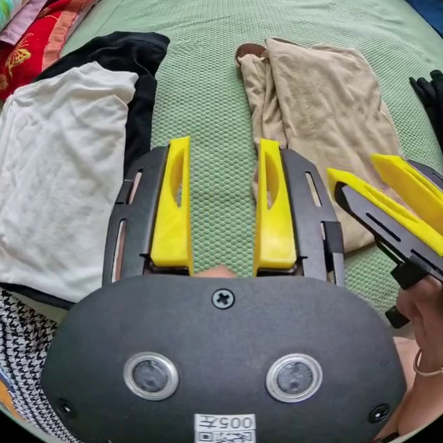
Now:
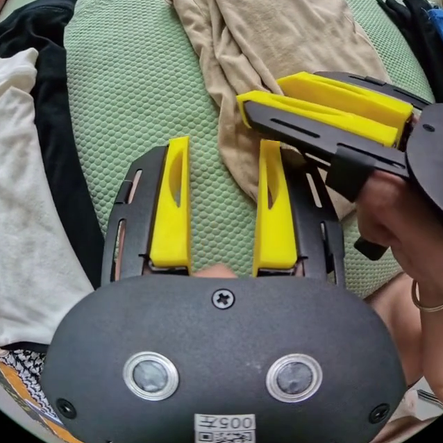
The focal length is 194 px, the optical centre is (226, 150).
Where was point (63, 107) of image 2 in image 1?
[148, 123]
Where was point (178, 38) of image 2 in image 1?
[239, 94]
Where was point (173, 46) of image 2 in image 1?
[235, 100]
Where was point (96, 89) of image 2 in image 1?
[172, 117]
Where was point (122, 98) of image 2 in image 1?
[190, 129]
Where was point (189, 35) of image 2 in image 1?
[248, 95]
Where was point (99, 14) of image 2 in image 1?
[182, 57]
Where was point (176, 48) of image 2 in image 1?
[236, 102]
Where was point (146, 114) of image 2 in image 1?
[205, 145]
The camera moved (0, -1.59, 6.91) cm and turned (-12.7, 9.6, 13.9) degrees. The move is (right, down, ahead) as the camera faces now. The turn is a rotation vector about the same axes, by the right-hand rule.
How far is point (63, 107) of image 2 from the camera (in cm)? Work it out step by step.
In image 1: (148, 123)
Lens distortion: too large to triangulate
Estimated depth ≈ 14.1 cm
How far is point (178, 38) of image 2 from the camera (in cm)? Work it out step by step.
In image 1: (239, 94)
Lens distortion: too large to triangulate
Estimated depth ≈ 20.1 cm
